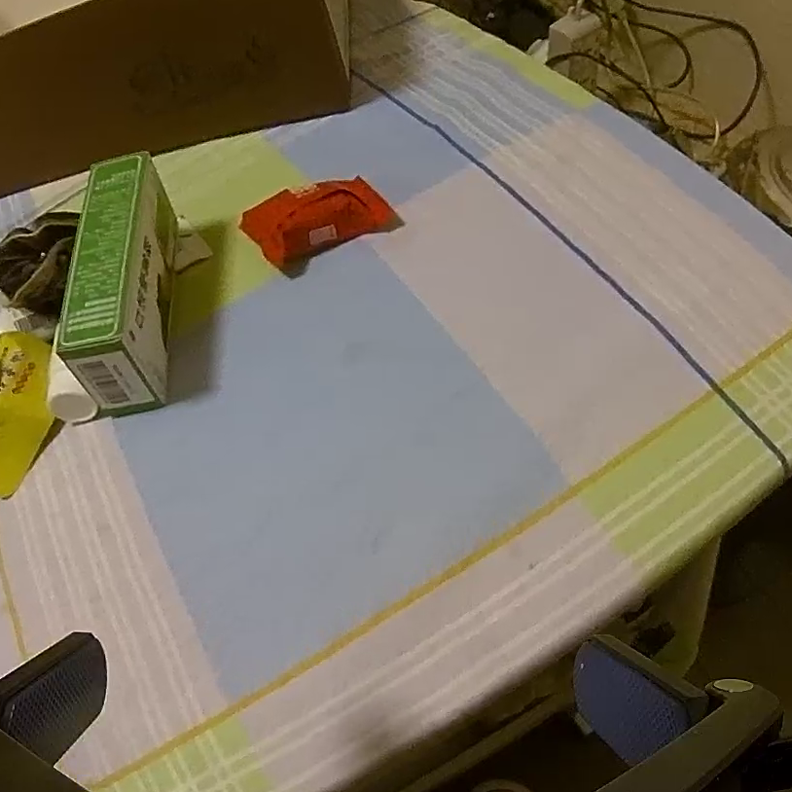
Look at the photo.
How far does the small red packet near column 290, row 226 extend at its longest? About 2.6 in
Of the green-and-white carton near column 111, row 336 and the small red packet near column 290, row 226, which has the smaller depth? The green-and-white carton
